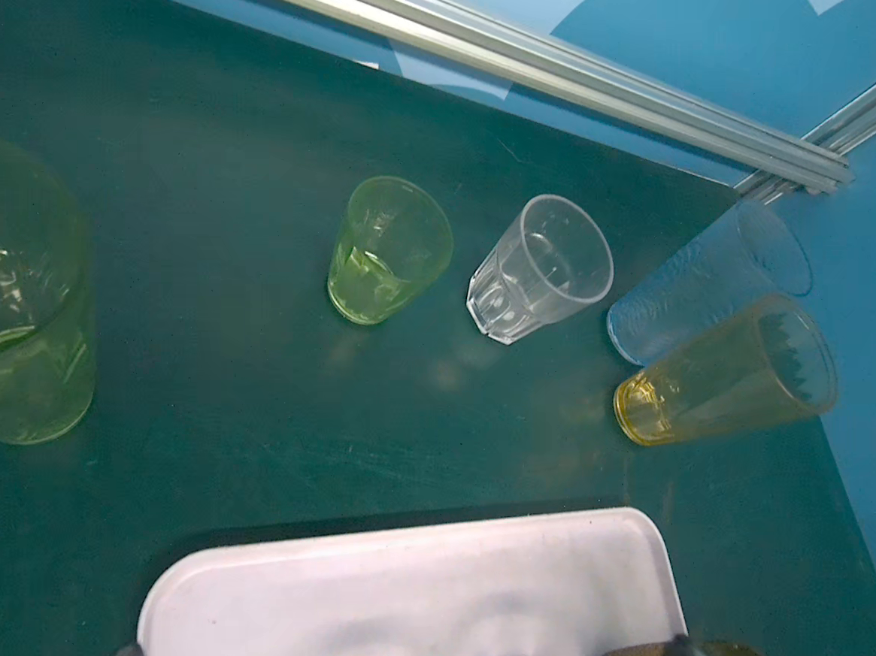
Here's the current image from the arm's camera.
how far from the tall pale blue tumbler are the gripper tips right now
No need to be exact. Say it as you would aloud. Thirty-eight centimetres.
